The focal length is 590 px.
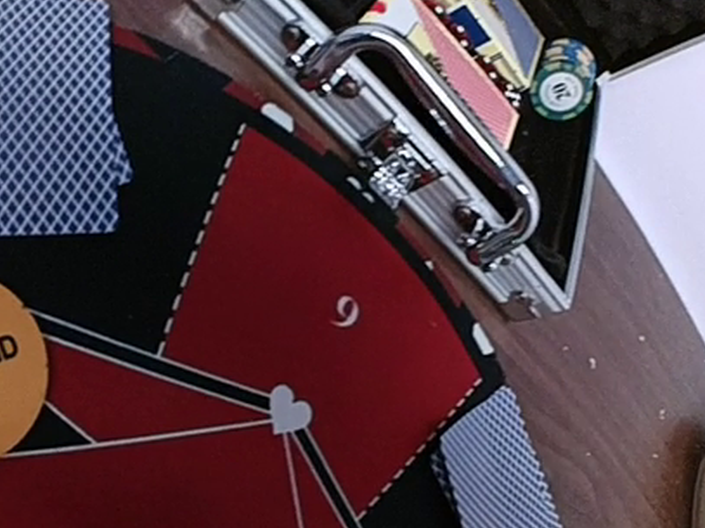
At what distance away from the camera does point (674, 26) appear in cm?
31.8

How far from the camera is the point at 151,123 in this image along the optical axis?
176 mm

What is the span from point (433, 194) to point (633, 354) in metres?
0.221

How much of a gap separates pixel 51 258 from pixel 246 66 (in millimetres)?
109

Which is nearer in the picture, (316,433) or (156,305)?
(156,305)

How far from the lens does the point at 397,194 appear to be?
213 mm

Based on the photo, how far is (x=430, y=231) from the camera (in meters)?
0.250

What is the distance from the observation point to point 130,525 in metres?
0.137

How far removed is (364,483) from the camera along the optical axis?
0.190 metres

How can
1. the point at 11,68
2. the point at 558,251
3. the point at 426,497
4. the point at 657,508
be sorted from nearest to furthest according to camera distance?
the point at 11,68
the point at 426,497
the point at 558,251
the point at 657,508

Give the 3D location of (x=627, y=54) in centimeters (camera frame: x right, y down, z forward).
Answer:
(18.6, -14.4, 35.2)

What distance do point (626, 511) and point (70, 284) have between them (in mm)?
328

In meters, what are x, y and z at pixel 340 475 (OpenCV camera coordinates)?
(-0.004, 0.069, 0.184)

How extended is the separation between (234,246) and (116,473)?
0.259 feet

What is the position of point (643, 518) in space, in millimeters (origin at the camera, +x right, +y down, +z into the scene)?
(192, 160, 324)

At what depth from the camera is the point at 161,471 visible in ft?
0.483

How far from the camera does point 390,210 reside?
0.236 m

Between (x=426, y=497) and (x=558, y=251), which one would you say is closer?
(x=426, y=497)

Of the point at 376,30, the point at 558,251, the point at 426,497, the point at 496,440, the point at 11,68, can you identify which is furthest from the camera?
the point at 558,251

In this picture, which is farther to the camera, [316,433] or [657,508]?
[657,508]

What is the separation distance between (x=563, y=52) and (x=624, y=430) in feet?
0.769

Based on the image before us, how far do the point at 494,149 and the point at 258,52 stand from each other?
94 millimetres

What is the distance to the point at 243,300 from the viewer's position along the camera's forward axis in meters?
0.180
